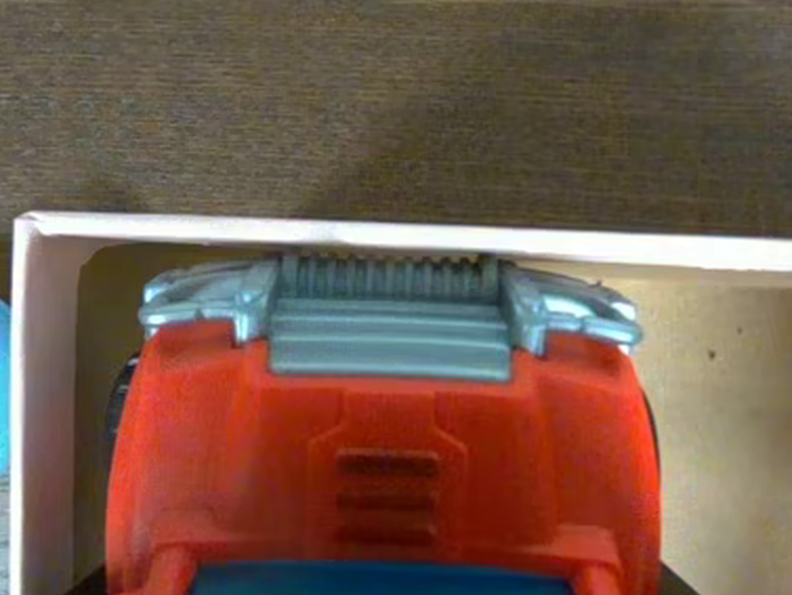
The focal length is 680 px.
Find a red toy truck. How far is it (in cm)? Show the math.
Pixel: (383, 524)
Edges: (110, 483), (658, 483)
Size in pixels = 658 - 110 = 548 px
Real size ≈ 5.8 cm
Distance from the camera = focal length · real size / size in pixels = 680 · 5.8 / 548 = 7.2 cm
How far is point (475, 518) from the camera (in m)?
0.069
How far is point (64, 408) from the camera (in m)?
0.107
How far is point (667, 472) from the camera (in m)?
0.170
